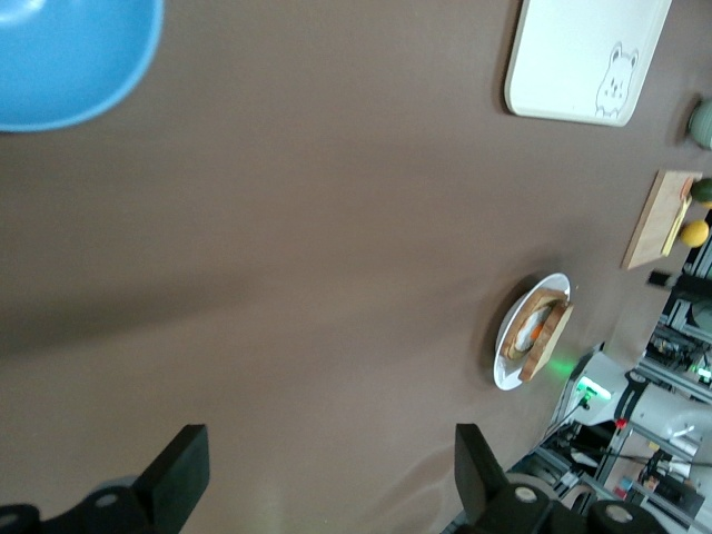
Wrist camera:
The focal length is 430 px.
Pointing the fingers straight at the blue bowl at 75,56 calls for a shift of 13.7 centimeters left and 16.8 centimeters up.
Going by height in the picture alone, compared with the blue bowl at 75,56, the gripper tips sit lower.
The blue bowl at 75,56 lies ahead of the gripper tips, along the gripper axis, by 7.1 centimeters.
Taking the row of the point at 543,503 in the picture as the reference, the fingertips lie above it.
